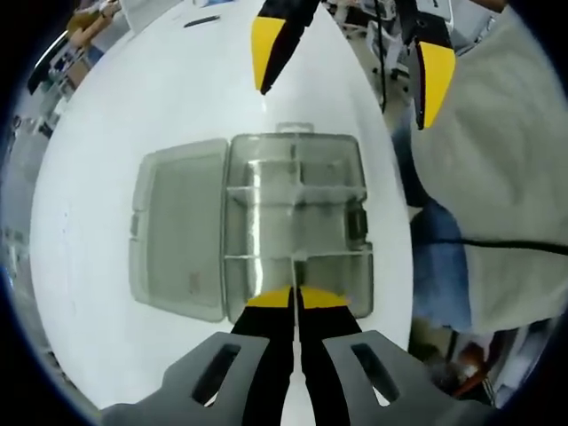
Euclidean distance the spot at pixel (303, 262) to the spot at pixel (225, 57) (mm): 363
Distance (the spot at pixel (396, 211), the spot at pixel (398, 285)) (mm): 88
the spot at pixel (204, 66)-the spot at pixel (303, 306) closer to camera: spot at pixel (303, 306)
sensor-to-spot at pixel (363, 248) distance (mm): 149
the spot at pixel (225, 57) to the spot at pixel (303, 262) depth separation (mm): 70
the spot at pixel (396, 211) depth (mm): 200
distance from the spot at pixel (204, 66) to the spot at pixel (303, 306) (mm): 379
